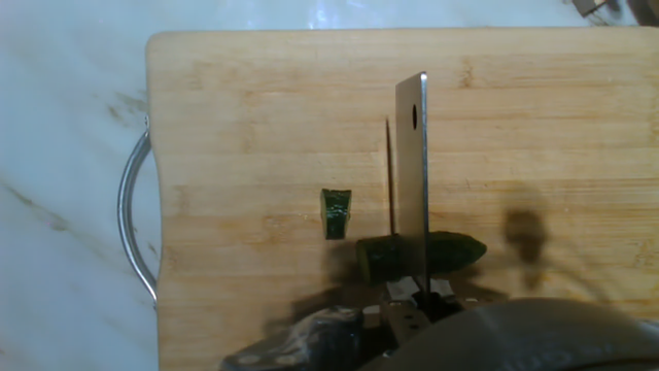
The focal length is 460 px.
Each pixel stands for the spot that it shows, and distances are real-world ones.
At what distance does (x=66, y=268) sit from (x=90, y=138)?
0.090 meters

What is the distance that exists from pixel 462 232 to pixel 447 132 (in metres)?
0.066

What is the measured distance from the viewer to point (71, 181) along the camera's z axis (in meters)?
0.318

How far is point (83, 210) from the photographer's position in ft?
1.045

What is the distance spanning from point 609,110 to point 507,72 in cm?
7.0

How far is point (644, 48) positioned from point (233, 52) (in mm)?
261

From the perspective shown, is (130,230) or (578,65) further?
(130,230)

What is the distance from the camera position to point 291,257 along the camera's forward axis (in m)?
0.304

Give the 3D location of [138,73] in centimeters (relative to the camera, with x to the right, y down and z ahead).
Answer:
(-13.2, -7.7, 31.4)

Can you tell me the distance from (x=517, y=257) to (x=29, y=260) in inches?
12.95

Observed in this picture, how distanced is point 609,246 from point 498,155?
9.5 centimetres

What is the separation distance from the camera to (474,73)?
0.977ft

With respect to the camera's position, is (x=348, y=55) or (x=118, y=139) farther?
(x=118, y=139)

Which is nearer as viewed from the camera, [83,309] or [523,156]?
[523,156]

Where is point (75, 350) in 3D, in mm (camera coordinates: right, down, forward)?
(-180, 112, 323)

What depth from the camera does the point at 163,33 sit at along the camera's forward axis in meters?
0.295

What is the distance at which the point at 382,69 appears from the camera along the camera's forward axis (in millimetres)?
297

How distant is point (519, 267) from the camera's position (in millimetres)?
306

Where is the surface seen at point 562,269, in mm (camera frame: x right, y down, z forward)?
(148, 53, 306)

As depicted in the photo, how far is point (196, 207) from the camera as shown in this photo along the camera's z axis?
0.302 metres

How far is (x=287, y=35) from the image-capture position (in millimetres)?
295
